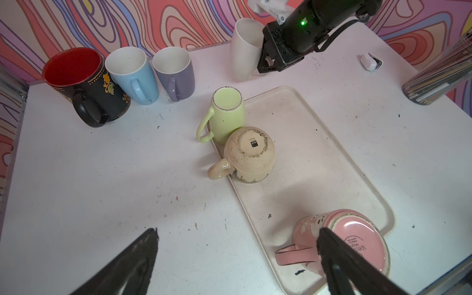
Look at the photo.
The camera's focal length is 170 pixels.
Best lateral move for the gripper to line up with the white mug near (x=244, y=35): right.
To avoid the pink mug near (x=348, y=223), the gripper should sidestep left.
To line the cream mug near (x=248, y=161) up with the gripper, the robot's other arm would have to move it in this image to the left.
In this picture, the green mug near (x=225, y=116) is positioned, with respect to the pink mug near (x=348, y=223), to the left.
